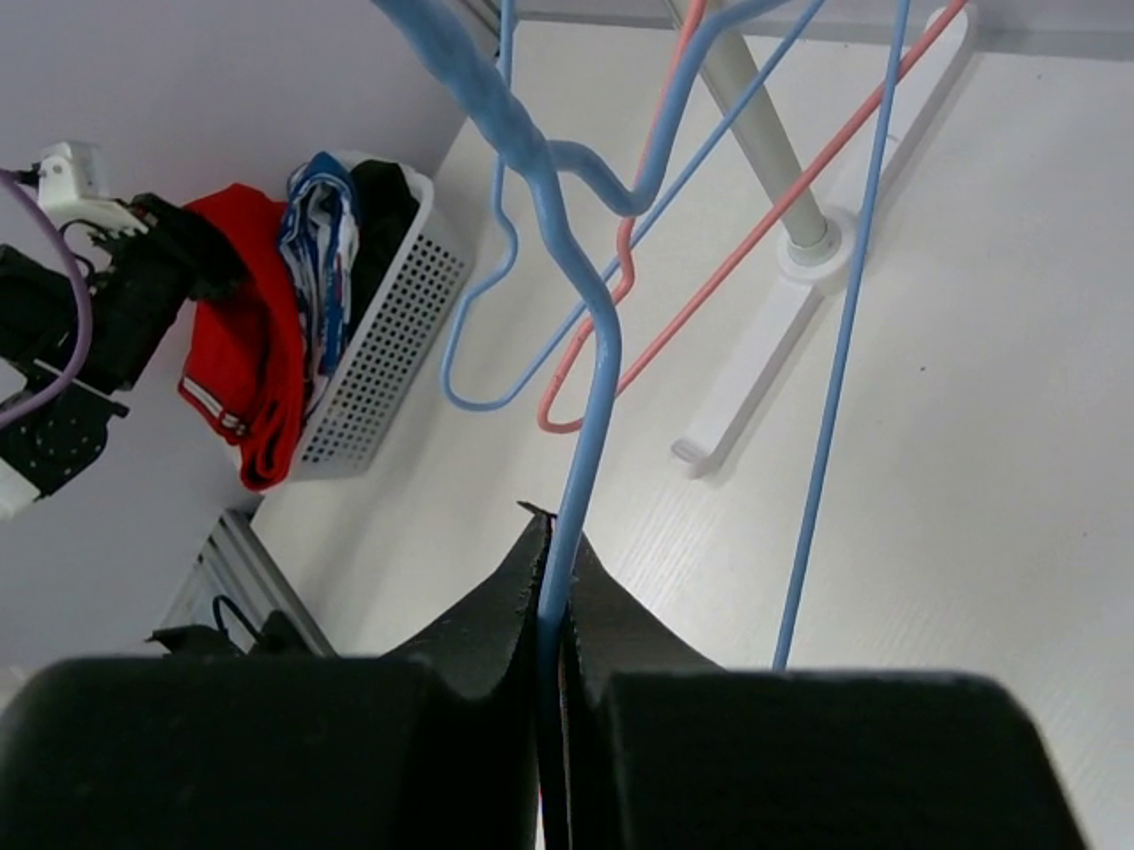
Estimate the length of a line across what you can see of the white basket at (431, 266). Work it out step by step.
Real size ≈ 28.9 cm
Edges: (339, 477), (440, 210)
Apparent size = √((440 − 339)² + (477 − 210)²) = 285 px
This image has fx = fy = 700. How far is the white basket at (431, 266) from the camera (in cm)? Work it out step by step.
Distance = focal length × real size / apparent size = 700 × 28.9 / 285 = 71.0 cm
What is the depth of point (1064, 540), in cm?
37.3
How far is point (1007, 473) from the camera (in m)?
0.397
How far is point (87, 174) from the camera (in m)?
0.498
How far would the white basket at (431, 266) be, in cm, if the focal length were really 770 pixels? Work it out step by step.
Distance = focal length × real size / apparent size = 770 × 28.9 / 285 = 78.1 cm
